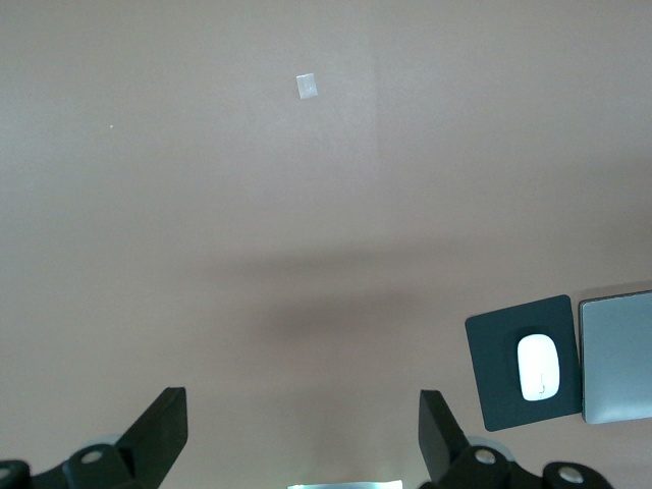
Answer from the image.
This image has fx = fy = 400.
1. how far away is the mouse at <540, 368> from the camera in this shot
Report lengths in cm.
60.3cm.
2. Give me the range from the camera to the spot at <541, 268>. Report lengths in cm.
58.3cm.
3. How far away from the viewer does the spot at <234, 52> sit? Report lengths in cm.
52.7cm.
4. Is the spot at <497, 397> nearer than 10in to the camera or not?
Nope.
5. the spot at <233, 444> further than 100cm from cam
Nope.
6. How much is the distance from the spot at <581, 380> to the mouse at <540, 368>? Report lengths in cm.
8.0cm.
